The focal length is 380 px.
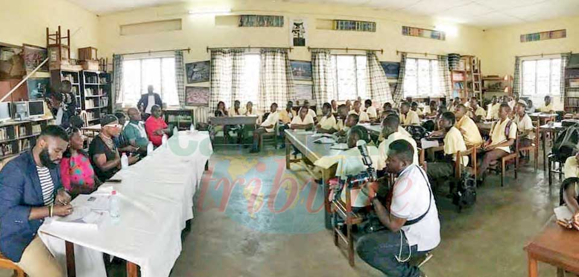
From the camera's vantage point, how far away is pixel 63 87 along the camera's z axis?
24.3ft

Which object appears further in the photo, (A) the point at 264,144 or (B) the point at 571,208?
(A) the point at 264,144

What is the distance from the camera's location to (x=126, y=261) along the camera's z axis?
1.95 meters

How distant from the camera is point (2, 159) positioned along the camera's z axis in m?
6.48

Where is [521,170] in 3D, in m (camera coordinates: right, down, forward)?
(3.72, 0.52, 6.15)

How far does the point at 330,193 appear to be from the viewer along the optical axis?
3561 millimetres

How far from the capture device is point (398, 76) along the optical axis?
1106 cm

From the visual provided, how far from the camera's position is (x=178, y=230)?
2498 millimetres

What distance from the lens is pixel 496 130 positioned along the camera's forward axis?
536 centimetres

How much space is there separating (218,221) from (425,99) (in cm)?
926

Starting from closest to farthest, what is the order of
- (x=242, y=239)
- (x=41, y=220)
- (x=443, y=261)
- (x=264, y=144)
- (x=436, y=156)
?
(x=41, y=220) → (x=443, y=261) → (x=242, y=239) → (x=436, y=156) → (x=264, y=144)

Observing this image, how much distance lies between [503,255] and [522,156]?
4307mm

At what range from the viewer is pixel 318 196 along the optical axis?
5016mm

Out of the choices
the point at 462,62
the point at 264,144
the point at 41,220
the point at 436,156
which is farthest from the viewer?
the point at 462,62

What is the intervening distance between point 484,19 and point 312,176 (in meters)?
9.13

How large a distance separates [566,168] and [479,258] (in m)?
0.96

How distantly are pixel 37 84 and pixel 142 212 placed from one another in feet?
23.2

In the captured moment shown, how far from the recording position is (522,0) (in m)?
9.43

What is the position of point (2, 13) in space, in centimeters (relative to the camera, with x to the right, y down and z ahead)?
(-519, -226, 693)

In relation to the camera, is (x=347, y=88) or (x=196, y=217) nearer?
(x=196, y=217)

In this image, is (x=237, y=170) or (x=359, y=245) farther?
(x=237, y=170)

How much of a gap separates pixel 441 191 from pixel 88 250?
13.5 ft

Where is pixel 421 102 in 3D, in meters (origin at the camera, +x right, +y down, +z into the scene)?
(3.97, -1.10, 11.54)
